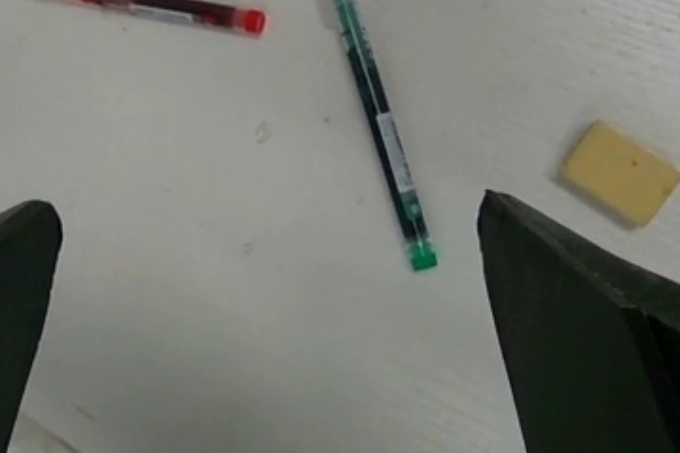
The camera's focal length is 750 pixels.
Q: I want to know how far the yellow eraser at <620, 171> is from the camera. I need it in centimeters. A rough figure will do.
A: 25 centimeters from the camera.
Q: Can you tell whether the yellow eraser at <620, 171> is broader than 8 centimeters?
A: Nope
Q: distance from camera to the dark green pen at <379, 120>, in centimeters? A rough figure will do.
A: It's 28 centimeters away.
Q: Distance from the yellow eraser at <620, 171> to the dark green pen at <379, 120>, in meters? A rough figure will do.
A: Roughly 0.08 meters.
